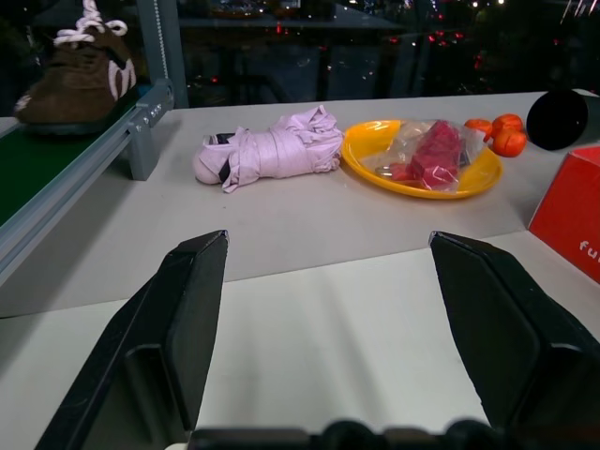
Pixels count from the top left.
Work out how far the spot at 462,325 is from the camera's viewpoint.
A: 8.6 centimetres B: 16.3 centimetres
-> A
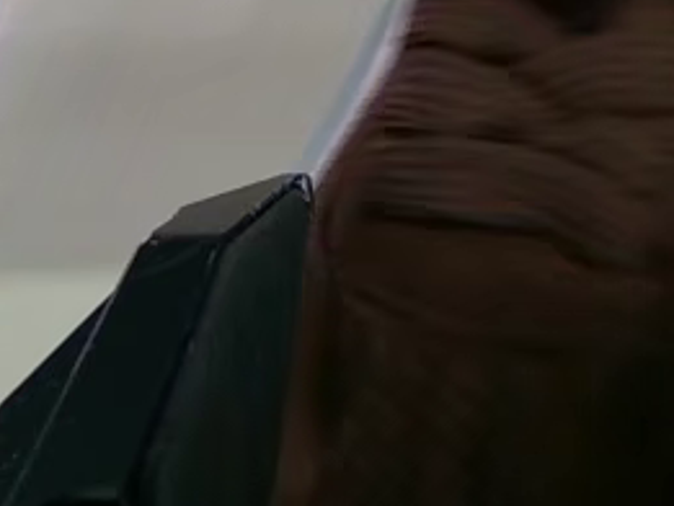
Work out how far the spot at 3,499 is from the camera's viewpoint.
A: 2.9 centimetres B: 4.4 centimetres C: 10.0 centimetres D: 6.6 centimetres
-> D
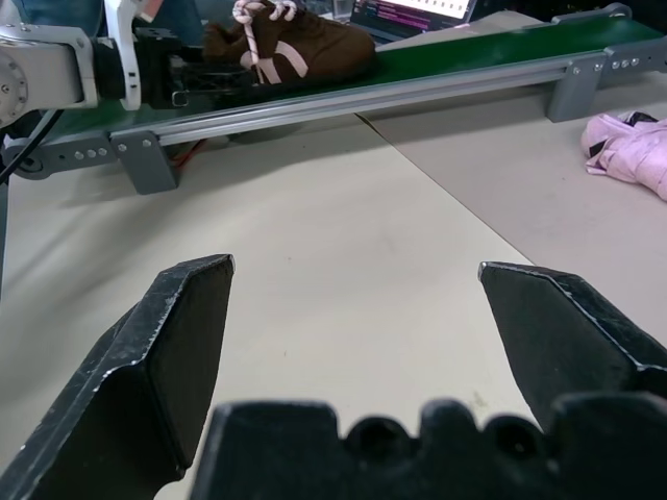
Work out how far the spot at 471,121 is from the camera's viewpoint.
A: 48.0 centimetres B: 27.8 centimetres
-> A
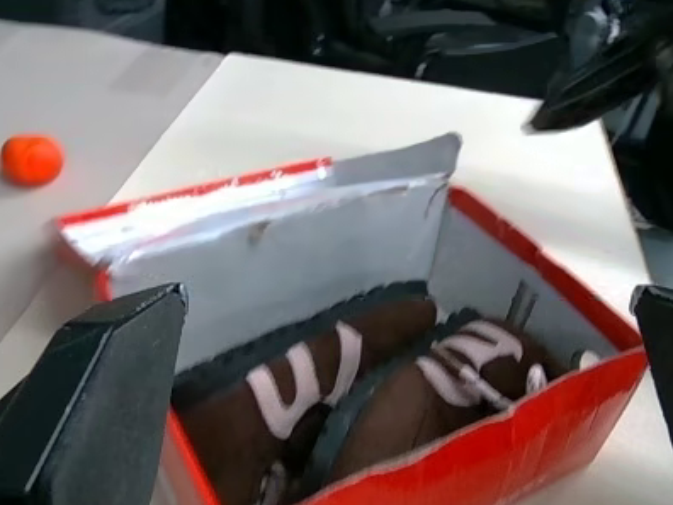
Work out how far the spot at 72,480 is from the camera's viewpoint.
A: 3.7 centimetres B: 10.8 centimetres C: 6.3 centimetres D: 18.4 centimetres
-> C
